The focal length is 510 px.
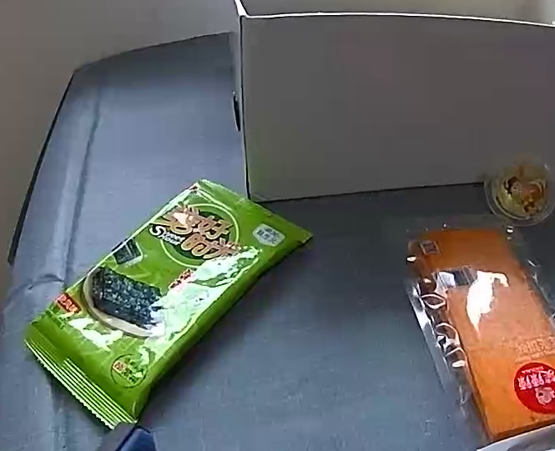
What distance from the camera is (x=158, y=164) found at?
35.1cm

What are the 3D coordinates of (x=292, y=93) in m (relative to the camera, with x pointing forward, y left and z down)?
(0.267, -0.006, -0.070)

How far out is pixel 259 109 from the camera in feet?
0.895

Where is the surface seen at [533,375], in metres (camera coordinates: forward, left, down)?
(0.206, -0.116, 0.068)

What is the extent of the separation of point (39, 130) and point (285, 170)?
1.203 feet

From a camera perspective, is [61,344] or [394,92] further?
[394,92]

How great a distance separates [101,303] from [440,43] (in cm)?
21.9

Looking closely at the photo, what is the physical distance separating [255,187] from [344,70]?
0.089 meters

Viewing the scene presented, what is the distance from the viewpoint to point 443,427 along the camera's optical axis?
20.6 centimetres

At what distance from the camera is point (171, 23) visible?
0.489 m

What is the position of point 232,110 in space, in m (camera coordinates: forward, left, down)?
(0.398, 0.037, -0.091)

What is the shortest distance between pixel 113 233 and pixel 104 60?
0.888 feet

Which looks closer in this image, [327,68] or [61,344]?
[61,344]

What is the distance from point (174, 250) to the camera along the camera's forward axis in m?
0.266

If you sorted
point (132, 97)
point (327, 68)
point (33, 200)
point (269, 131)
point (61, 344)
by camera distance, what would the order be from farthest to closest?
1. point (132, 97)
2. point (33, 200)
3. point (269, 131)
4. point (327, 68)
5. point (61, 344)

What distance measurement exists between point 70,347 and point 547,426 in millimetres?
222

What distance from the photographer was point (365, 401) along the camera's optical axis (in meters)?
0.218

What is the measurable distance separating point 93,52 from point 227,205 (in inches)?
12.14

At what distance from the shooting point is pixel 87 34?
0.474 meters

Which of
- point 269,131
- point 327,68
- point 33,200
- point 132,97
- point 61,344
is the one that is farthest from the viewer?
point 132,97

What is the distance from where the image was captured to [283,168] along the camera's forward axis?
0.301 meters

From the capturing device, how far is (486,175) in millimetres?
324

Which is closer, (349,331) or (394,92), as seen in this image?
(349,331)
